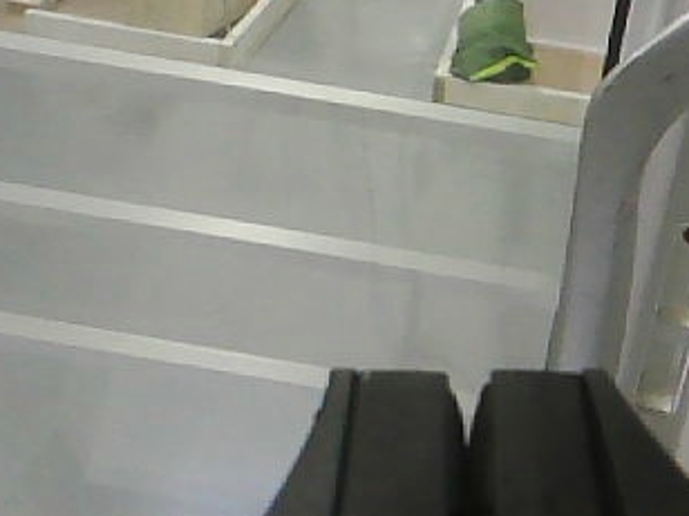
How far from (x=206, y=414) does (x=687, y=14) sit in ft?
0.914

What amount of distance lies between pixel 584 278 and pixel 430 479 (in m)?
0.270

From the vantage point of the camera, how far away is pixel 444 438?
0.103 metres

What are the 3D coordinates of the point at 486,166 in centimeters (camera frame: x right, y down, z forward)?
(5.4, -3.5, 41.7)

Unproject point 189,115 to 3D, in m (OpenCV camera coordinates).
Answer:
(-0.059, -0.055, 0.433)

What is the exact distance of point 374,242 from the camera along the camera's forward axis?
43.7 centimetres

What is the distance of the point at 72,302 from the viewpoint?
0.485 m

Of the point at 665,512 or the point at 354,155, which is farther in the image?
the point at 354,155

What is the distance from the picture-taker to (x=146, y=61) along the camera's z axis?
1.405 ft

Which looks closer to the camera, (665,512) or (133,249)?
(665,512)

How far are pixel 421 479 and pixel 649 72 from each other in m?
0.252

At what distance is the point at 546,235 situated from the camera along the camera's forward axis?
1.377 ft

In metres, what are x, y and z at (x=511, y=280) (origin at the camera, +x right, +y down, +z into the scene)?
(0.065, 0.009, 0.431)

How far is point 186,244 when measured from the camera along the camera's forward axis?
18.01 inches

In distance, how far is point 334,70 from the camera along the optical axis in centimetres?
42.1

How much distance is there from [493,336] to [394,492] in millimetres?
363

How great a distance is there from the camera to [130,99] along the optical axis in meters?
0.434

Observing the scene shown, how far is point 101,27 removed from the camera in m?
0.429

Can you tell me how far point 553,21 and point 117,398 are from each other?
0.250 metres

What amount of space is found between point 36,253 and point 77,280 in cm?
1.9
